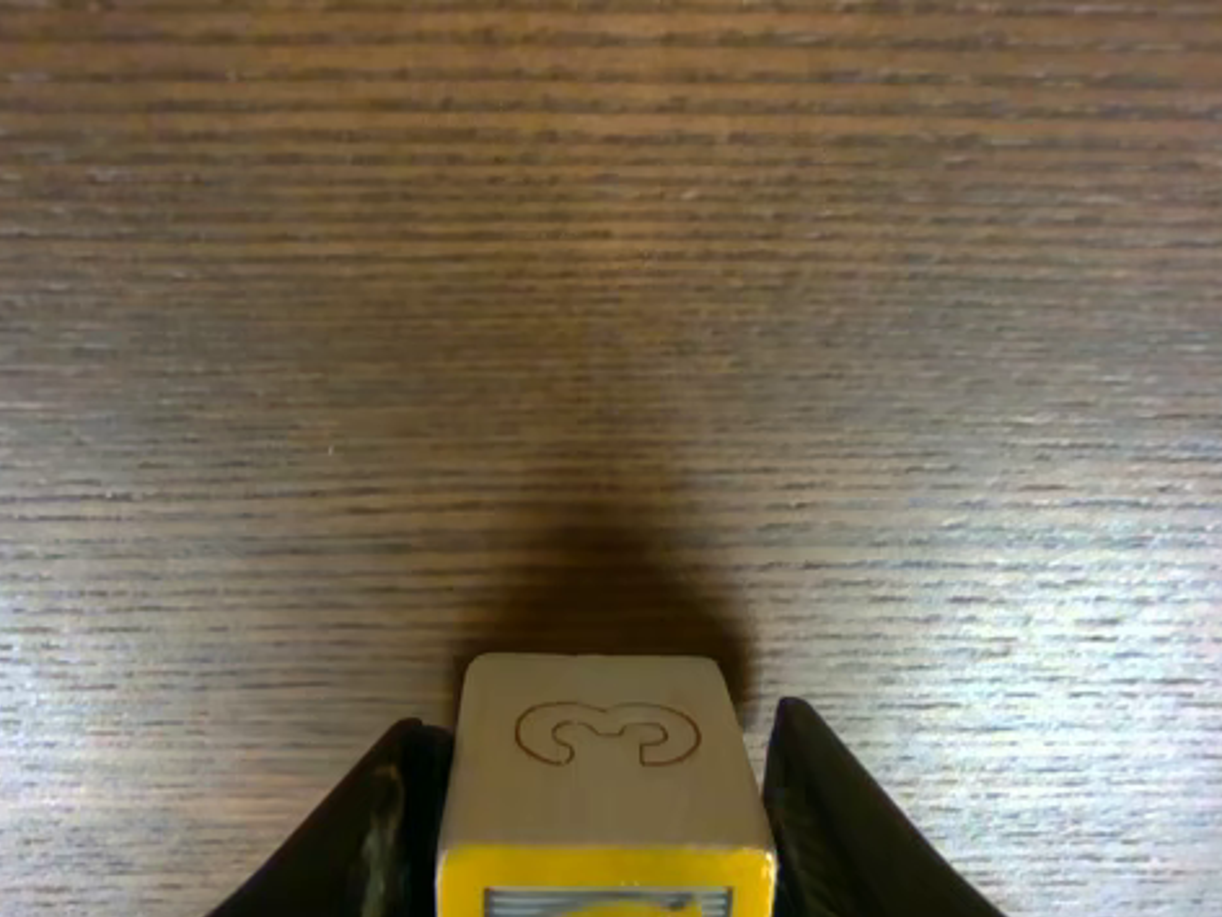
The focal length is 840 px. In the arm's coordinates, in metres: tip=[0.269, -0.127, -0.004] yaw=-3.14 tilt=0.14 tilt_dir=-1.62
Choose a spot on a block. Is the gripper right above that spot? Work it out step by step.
Block: pixel (604, 837)
Where the gripper would land: (571, 765)
Error right in the image ≈ 0.003 m
Error up in the image ≈ 0.008 m (as if seen from straight overhead; perspective puts the point's pixel below the landing spot)
Image right, in the arm's axes = (cos(yaw), sin(yaw)) = (cos(-3.14), sin(-3.14)) = (-1.000, -0.002)
Image up, in the arm's axes = (-sin(yaw), cos(yaw)) = (0.002, -1.000)
Move = error right × image right + error up × image up = 0.003 × (-1.000, -0.002) + 0.008 × (0.002, -1.000) = (-0.003, -0.008) m
New position = tip + move = (0.269, -0.127) + (-0.003, -0.008) = (0.266, -0.135) m
Distance to move = √((-0.003)² + (-0.008)²) = 0.009 m
Lined up (within 0.02 m)? 0.009 < 0.02, so yes
